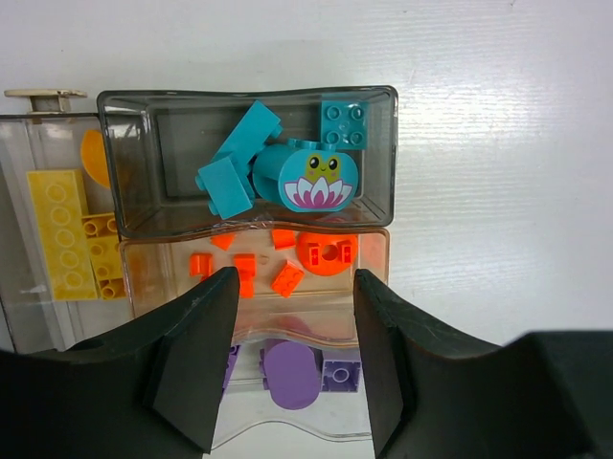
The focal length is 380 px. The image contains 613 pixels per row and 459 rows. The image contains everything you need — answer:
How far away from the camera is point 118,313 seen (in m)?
0.294

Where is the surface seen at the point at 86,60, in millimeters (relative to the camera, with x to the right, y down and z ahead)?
(-146, -114, 243)

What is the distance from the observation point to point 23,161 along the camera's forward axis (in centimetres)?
25.5

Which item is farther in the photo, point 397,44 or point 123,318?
point 123,318

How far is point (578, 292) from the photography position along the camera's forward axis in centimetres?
32.3

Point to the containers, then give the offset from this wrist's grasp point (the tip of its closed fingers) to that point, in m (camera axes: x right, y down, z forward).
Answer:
(391,153), offset (0.052, -0.062, 0.063)

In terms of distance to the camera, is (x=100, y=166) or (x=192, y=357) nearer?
(x=192, y=357)

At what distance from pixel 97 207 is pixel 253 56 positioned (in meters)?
0.152

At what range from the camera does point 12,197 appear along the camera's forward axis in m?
0.259

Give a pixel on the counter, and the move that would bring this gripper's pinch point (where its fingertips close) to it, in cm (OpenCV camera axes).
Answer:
(498, 191), offset (15.4, -5.0, 14.1)

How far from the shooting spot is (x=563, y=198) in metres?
0.297

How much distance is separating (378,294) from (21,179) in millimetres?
271

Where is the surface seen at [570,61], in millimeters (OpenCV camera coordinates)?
(188, -125, 266)

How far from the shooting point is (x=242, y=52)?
0.817ft

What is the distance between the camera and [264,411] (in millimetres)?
335

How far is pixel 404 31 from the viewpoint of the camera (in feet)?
0.829

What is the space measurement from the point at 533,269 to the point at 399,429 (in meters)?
0.293

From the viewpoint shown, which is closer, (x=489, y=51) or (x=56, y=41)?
(x=56, y=41)

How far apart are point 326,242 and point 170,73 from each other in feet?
0.518
